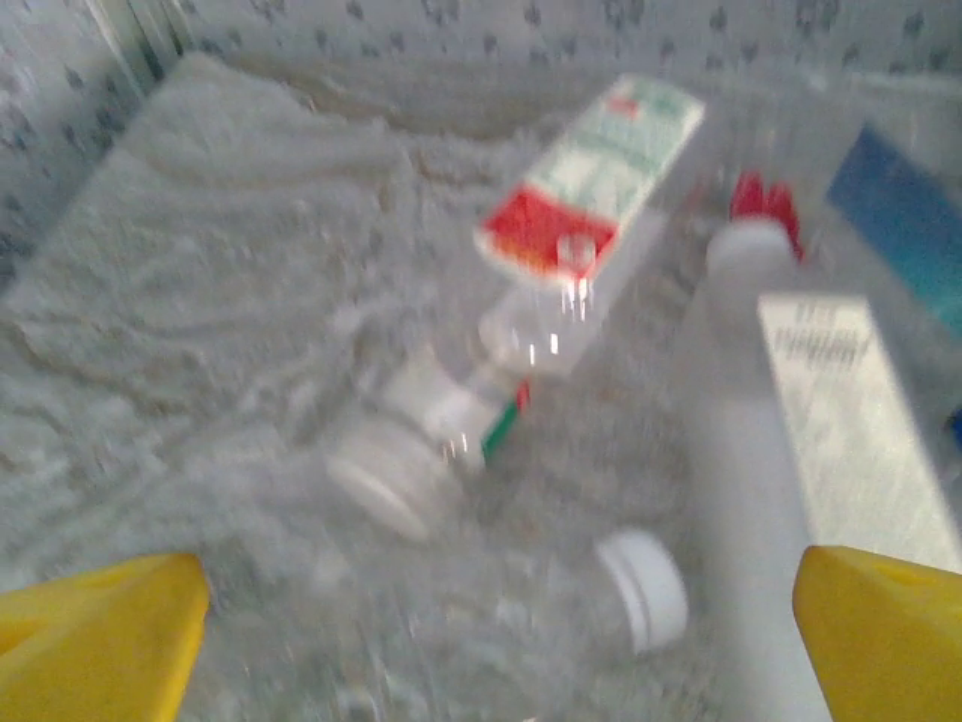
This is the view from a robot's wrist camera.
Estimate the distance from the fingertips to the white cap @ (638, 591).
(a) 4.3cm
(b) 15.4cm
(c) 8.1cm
(c) 8.1cm
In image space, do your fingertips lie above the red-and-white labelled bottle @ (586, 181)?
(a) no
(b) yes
(a) no
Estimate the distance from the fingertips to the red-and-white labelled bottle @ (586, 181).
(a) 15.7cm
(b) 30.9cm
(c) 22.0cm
(a) 15.7cm
